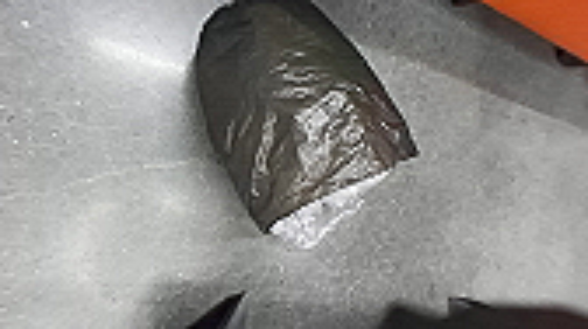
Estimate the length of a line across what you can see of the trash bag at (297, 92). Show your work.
Physical size ≈ 22.8 cm
Edges: (210, 139), (361, 58)
Size in pixels = √((361 − 210)² + (139 − 58)²) = 171 px
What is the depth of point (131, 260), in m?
0.49
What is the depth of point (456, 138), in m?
0.78
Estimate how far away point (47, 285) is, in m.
0.45
